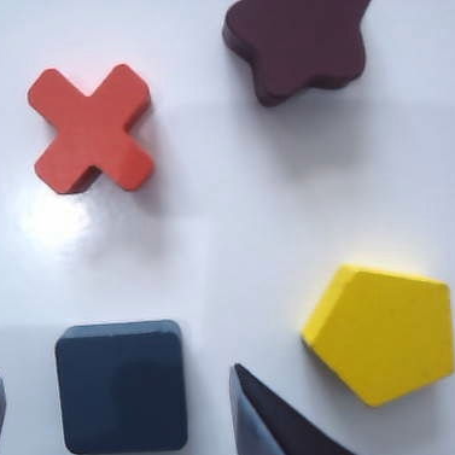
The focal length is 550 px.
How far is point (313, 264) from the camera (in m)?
0.143
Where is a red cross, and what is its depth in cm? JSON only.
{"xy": [91, 128], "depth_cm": 13.2}
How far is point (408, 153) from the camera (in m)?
0.136
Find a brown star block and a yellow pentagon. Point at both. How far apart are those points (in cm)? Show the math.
Brown star block: pixel (295, 46), depth: about 12.6 cm
Yellow pentagon: pixel (381, 333), depth: about 13.4 cm
Offset across the image: about 7.0 cm
Depth offset = 13.4 - 12.6 = 0.8 cm
Straight-line distance = sqrt(offset across the image^2 + depth offset^2) = sqrt(7.0^2 + 0.8^2) = 7.0 cm
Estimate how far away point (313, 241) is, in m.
0.143
